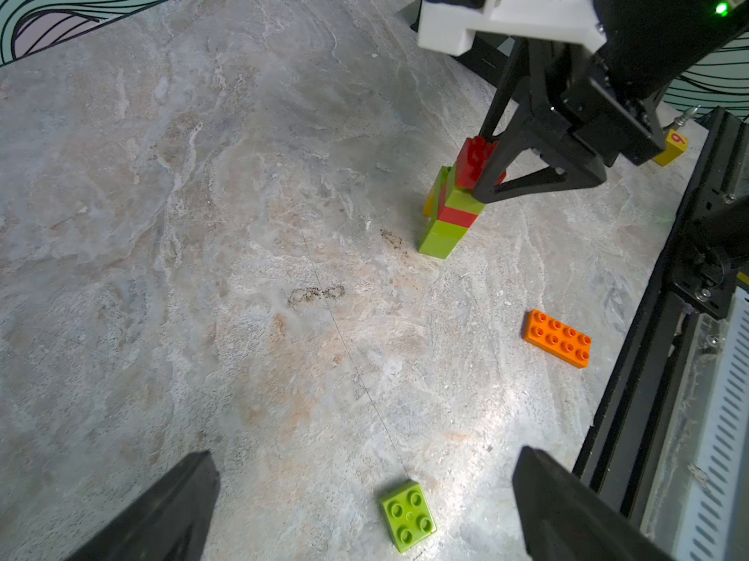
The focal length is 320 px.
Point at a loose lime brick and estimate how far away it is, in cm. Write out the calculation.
Pixel: (408, 514)
Edge pixels: (387, 524), (429, 507)
Apparent size = √((429 − 387)² + (524 − 507)²) = 45 px
Physical size ≈ 3.4 cm
Depth = focal length × physical size / apparent size = 320 × 3.4 / 45 = 24.2 cm
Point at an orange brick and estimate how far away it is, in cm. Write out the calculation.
Pixel: (557, 338)
Edge pixels: (525, 322), (590, 356)
Apparent size = √((590 − 525)² + (356 − 322)²) = 73 px
Physical size ≈ 7.1 cm
Depth = focal length × physical size / apparent size = 320 × 7.1 / 73 = 31.1 cm
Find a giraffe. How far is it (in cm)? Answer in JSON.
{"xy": [450, 214], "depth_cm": 28.8}
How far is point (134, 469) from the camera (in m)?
0.237
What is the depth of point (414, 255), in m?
0.338
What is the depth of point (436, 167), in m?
0.389
